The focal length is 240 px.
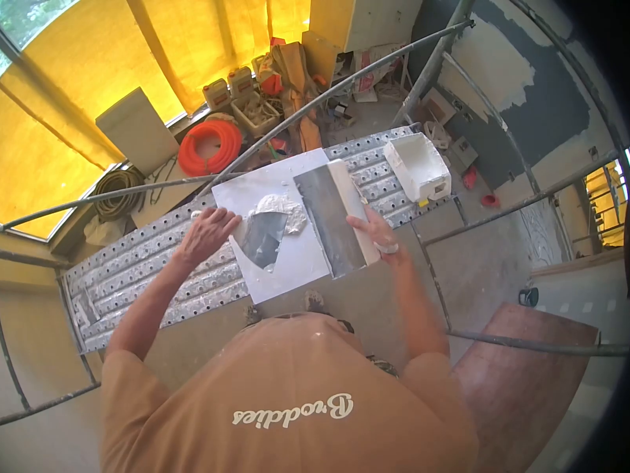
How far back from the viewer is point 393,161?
33.22 inches

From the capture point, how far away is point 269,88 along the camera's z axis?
4.764ft

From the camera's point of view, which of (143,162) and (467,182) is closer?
(143,162)

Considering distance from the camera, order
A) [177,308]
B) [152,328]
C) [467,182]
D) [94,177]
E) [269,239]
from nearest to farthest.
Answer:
[152,328], [269,239], [177,308], [94,177], [467,182]

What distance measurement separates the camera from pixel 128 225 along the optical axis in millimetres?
1494

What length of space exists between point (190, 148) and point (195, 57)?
0.631 m

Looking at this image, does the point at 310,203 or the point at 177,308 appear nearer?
the point at 310,203

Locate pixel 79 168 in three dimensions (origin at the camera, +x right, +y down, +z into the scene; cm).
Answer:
(-159.5, -51.3, 102.5)

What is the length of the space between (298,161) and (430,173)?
0.532m

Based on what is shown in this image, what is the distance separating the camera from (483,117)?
1447 mm

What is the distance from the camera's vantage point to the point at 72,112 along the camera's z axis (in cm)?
70.0

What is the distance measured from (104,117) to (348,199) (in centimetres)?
149.8

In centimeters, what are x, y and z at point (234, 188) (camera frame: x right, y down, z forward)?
(-27.2, -16.7, 78.2)

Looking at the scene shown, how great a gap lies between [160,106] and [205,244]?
133.6 centimetres

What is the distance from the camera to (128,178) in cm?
128.2

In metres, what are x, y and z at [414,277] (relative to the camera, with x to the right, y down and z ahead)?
(0.220, 0.086, 0.492)

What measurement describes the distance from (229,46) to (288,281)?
1.504m

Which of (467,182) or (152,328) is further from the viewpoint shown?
(467,182)

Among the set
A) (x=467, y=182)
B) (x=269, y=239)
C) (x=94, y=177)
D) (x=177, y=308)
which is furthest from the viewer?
(x=467, y=182)

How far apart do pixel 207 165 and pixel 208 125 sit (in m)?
0.293

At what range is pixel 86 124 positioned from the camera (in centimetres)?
82.7

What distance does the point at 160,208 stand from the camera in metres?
1.404

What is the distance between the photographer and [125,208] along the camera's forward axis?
1.304 m
